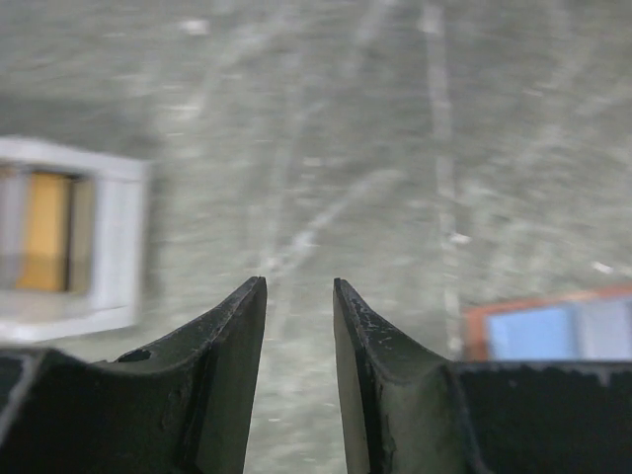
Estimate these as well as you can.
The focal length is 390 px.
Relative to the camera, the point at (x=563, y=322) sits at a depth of 28.8 cm.
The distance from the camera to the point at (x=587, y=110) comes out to 28.6 cm.
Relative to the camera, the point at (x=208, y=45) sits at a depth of 29.2 cm.
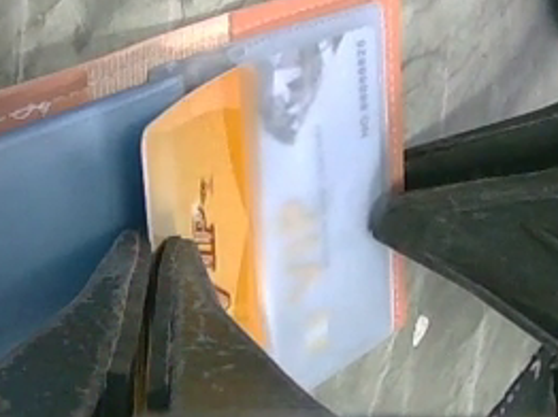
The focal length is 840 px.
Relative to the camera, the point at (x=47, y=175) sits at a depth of 14.1 cm.
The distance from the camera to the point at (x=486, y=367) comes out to 32.9 cm.
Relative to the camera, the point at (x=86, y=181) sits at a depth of 14.8 cm.
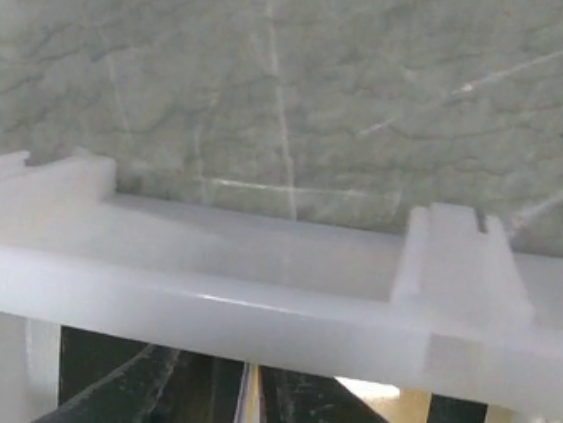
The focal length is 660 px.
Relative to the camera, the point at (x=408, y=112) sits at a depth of 15.5 cm.
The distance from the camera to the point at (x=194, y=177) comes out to 17.1 cm.
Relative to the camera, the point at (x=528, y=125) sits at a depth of 15.0 cm.
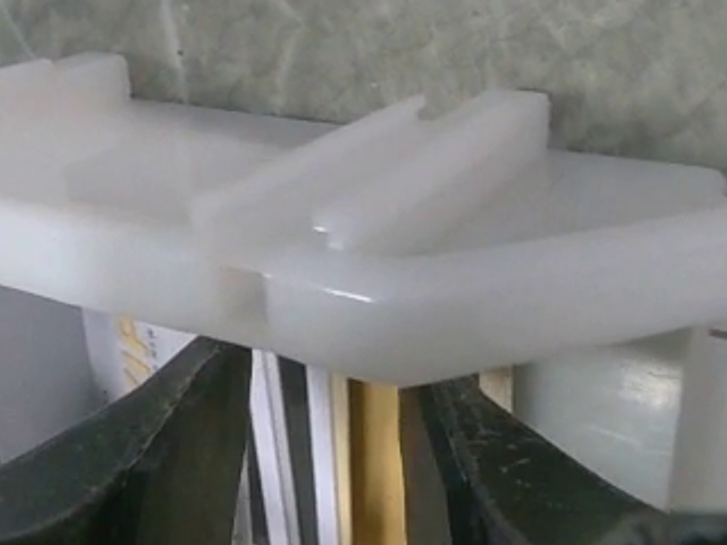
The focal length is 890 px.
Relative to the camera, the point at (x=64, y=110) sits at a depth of 16.3 cm.
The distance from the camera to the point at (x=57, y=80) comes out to 16.5 cm.
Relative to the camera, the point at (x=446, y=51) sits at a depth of 14.9 cm.
